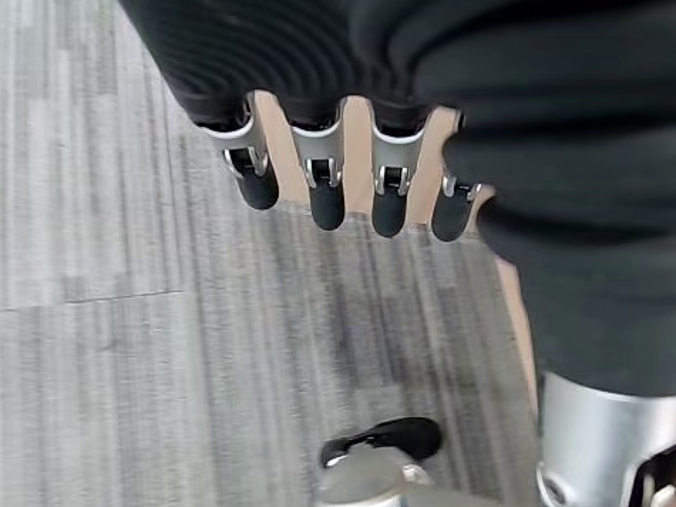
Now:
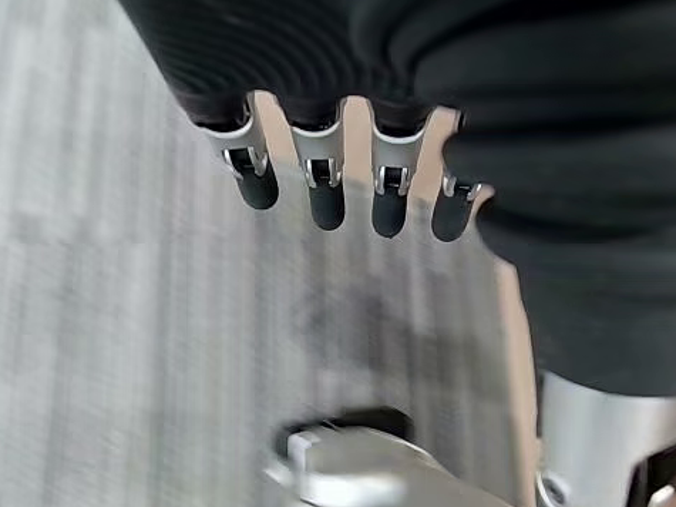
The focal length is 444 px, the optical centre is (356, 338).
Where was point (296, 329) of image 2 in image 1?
[324, 353]
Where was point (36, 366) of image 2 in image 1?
[100, 416]
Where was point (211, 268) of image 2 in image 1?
[243, 307]
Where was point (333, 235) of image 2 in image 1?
[349, 262]
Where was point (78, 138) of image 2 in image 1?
[106, 201]
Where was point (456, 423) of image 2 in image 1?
[480, 421]
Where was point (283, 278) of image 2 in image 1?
[309, 308]
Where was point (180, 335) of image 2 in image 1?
[223, 371]
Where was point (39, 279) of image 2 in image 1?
[90, 336]
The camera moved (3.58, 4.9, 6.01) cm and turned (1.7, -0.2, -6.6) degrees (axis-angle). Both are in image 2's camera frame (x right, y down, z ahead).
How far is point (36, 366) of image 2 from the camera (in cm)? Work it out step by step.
In image 1: (100, 416)
Lens distortion: small
Corrected for the turn = (100, 416) rotated by (-1.7, 0.2, 6.6) degrees = (93, 399)
Disparity in x = 93 − 36 = 57 px
Pixels from centre = 93 − 356 = -263 px
Depth = (focal length × move right − pixels from centre × move ahead) / disparity = (444 × 3.58 − (-263) × 6.01) / 57 = (1589.52 − (-1580.63)) / 57 = 3170.15 / 57 = 55.6 cm
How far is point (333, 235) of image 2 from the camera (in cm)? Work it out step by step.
In image 1: (349, 262)
Lens distortion: small
Corrected for the turn = (349, 262) rotated by (-1.7, 0.2, 6.6) degrees = (359, 275)
Disparity in y = 275 − 235 = 40 px
Pixels from centre = 275 − 338 = -63 px
Depth = (focal length × move down − pixels from centre × move ahead) / disparity = (444 × 4.9 − (-63) × 6.01) / 40 = (2175.6 − (-378.63)) / 40 = 2554.23 / 40 = 63.9 cm
